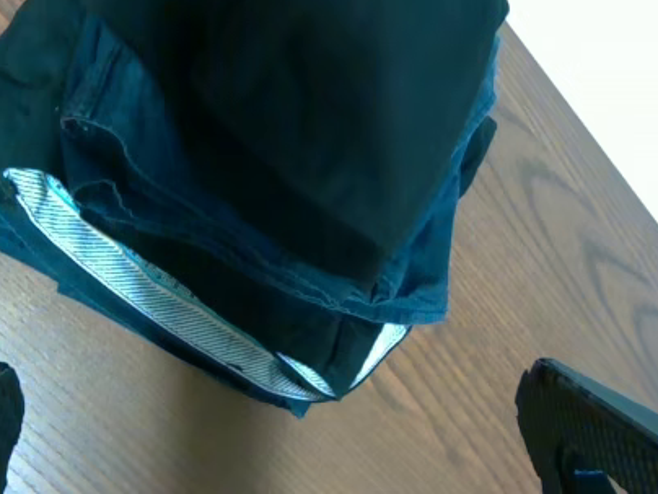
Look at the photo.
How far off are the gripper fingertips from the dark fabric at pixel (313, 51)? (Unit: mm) 180 millimetres.
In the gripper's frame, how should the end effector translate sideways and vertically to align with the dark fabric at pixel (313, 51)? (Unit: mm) 19 millimetres to the right, 27 millimetres up.
